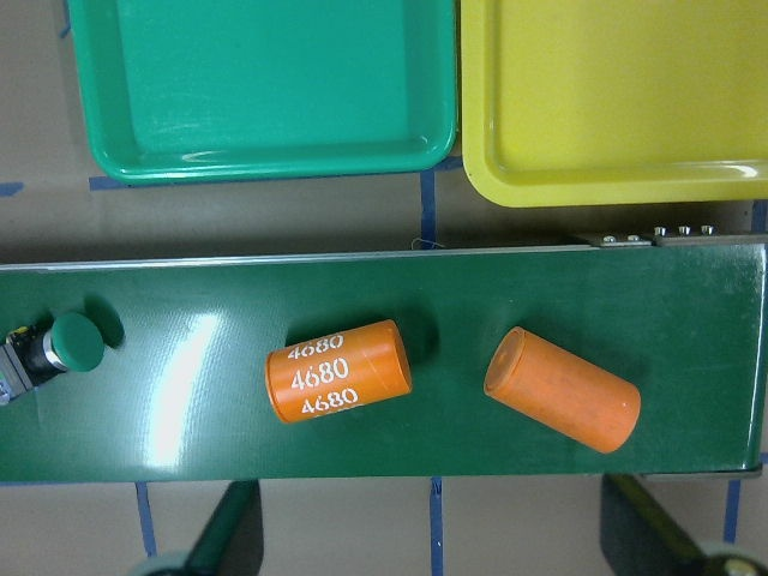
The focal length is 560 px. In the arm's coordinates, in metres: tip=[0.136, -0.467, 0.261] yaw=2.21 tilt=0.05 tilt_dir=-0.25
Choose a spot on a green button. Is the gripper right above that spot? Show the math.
Green button: pixel (76, 336)
Going straight down, the gripper lands at: (418, 333)
Offset right in the picture ≈ -0.215 m
Offset up in the picture ≈ 0.005 m
Picture right, in the arm's axes = (cos(yaw), sin(yaw)) = (cos(2.21), sin(2.21)) = (-0.597, 0.803)
Picture up, in the arm's axes = (-sin(yaw), cos(yaw)) = (-0.803, -0.597)
Move = offset right × picture right + offset up × picture up = -0.215 × (-0.597, 0.803) + 0.005 × (-0.803, -0.597) = (0.124, -0.176) m
Target = tip + move = (0.136, -0.467) + (0.124, -0.176) = (0.260, -0.643) m
Length of the move = √(0.124² + (-0.176)²) = 0.215 m
Lined up (within 0.02 m)? 0.215 ≥ 0.02, so no
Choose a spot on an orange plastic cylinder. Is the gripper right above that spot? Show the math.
Orange plastic cylinder: pixel (550, 384)
Going straight down, the gripper lands at: (418, 333)
Offset right in the picture ≈ 0.074 m
Offset up in the picture ≈ -0.023 m
Picture right, in the arm's axes = (cos(yaw), sin(yaw)) = (cos(2.21), sin(2.21)) = (-0.597, 0.803)
Picture up, in the arm's axes = (-sin(yaw), cos(yaw)) = (-0.803, -0.597)
Move = offset right × picture right + offset up × picture up = 0.074 × (-0.597, 0.803) + (-0.023) × (-0.803, -0.597) = (-0.026, 0.073) m
Target = tip + move = (0.136, -0.467) + (-0.026, 0.073) = (0.110, -0.394) m
Length of the move = √((-0.026)² + 0.073²) = 0.077 m
Lined up (within 0.02 m)? 0.077 ≥ 0.02, so no
